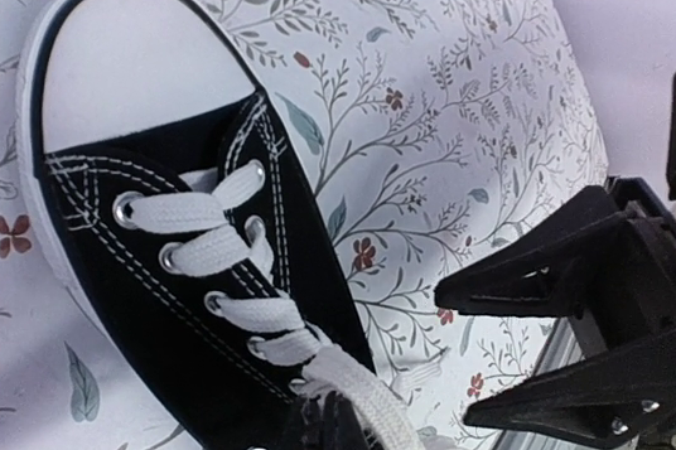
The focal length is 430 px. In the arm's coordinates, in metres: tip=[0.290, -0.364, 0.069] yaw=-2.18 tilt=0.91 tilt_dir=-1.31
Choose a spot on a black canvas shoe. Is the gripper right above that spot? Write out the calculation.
Black canvas shoe: at (170, 202)
Going straight down, the gripper lands at: (252, 388)
Error right in the picture ~ -0.030 m
Error up in the picture ~ 0.051 m
Picture right, in the arm's axes = (cos(yaw), sin(yaw)) = (cos(-2.18), sin(-2.18)) = (-0.572, -0.820)
Picture up, in the arm's axes = (-sin(yaw), cos(yaw)) = (0.820, -0.572)
Move = error right * picture right + error up * picture up = -0.030 * (-0.572, -0.820) + 0.051 * (0.820, -0.572) = (0.059, -0.005) m
New position = tip + move = (0.290, -0.364) + (0.059, -0.005) = (0.349, -0.369) m
Distance to move = sqrt(0.059**2 + (-0.005)**2) = 0.059 m
Lined up (within 0.02 m)? 0.059 >= 0.02, so no
